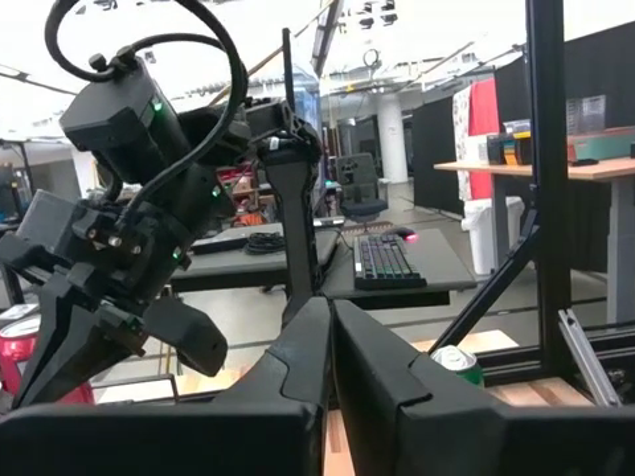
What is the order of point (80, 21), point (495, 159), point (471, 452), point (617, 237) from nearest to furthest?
point (471, 452) → point (617, 237) → point (495, 159) → point (80, 21)

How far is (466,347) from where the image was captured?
2.599 feet

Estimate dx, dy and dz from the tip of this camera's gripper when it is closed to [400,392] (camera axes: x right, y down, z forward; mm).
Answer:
(9, 2, -48)

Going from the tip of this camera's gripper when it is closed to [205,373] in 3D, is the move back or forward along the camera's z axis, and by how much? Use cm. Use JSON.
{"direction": "forward", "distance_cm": 16.2}

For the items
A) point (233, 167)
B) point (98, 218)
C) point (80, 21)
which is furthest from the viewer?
point (80, 21)

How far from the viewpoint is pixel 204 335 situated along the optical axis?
0.25 metres

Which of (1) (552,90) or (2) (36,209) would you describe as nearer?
(2) (36,209)

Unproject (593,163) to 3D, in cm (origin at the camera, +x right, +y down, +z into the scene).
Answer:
(136.0, -36.9, 219.6)

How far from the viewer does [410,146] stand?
17.325 feet

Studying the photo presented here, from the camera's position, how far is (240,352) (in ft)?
8.73

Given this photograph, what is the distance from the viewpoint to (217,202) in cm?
34.1

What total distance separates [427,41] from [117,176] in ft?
17.56

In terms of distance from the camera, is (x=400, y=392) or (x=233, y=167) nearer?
(x=400, y=392)

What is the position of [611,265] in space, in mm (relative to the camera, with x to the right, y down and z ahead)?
(1476, 138, 2233)

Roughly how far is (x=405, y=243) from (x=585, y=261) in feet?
7.29

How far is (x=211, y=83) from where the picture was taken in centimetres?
483.5

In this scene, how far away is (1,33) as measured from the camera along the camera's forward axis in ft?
10.40

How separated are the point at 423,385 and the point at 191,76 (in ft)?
17.36

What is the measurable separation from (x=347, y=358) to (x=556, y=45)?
0.65 metres

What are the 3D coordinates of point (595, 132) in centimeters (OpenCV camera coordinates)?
(147.1, -55.7, 235.3)

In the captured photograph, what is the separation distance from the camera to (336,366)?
0.304ft

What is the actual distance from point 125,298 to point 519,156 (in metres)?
2.69

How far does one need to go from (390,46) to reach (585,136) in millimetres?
3214

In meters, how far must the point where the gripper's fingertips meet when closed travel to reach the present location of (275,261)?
0.91

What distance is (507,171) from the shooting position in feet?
8.24

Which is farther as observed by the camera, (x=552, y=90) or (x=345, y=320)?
(x=552, y=90)

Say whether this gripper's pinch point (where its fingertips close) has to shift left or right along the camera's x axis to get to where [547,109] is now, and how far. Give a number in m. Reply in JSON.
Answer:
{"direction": "right", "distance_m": 0.305}
